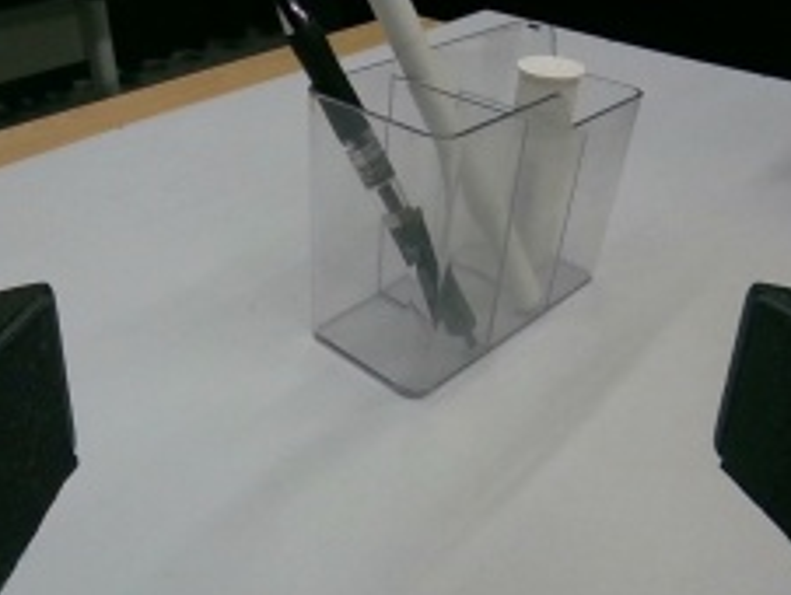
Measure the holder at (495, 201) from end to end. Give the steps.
True span ≈ 12.9 cm
Edge pixels: (474, 36), (474, 358)
Apparent span = 358 − 36 = 322 px
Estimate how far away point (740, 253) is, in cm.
36.7
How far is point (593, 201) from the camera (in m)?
0.306
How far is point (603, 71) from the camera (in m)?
0.570
